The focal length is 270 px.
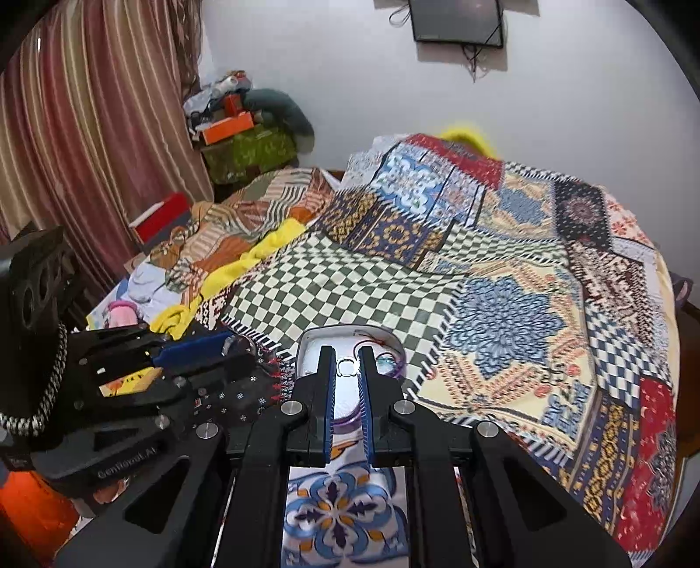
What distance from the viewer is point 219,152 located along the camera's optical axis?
1.307 meters

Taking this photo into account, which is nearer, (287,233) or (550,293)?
(550,293)

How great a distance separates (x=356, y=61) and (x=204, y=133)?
0.865m

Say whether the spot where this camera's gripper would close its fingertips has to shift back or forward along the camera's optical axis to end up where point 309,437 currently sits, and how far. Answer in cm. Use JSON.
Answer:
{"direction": "back", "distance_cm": 6.0}

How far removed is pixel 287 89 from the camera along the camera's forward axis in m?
1.287

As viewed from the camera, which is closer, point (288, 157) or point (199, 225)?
point (199, 225)

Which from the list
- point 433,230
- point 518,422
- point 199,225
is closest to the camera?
point 518,422

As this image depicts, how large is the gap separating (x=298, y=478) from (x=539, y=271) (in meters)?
0.349

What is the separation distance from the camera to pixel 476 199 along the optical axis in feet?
1.527

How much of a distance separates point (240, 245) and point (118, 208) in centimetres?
117.6

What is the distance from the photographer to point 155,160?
125.4cm

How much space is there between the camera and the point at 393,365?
220 mm

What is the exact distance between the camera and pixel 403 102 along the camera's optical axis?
107.0cm

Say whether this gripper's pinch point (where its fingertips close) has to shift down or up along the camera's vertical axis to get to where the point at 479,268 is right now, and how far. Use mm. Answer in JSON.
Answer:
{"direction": "up", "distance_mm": 64}

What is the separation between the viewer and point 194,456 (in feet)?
0.178

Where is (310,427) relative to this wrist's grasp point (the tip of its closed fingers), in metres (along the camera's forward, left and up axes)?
(-0.057, 0.010, -0.004)

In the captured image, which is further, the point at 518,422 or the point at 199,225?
the point at 199,225

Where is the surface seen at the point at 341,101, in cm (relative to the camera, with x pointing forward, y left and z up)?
(121.1, -0.6, 102.0)

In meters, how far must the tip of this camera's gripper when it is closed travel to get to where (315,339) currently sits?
0.135

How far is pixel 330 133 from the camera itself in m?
1.399

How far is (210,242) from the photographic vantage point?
2.450ft

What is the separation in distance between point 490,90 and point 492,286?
3.675 feet

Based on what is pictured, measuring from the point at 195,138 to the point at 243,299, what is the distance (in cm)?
150.6

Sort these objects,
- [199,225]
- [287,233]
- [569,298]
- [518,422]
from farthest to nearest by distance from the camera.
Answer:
1. [199,225]
2. [287,233]
3. [569,298]
4. [518,422]

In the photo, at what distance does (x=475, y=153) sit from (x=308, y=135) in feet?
3.963

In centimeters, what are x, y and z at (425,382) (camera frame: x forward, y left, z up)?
(22.6, -7.6, -8.4)

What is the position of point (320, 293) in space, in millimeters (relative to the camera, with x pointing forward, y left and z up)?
(321, 24, -5)
